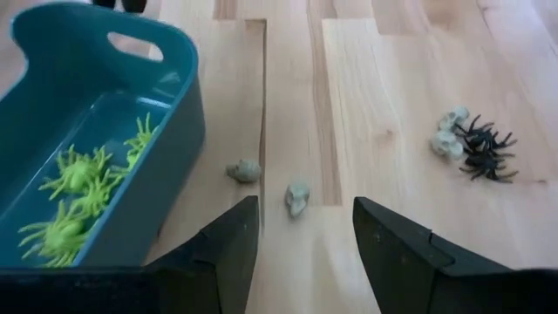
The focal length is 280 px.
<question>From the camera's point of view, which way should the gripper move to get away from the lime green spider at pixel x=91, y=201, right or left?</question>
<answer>Right.</answer>
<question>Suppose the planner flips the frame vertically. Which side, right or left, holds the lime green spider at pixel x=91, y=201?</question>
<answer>Left.</answer>
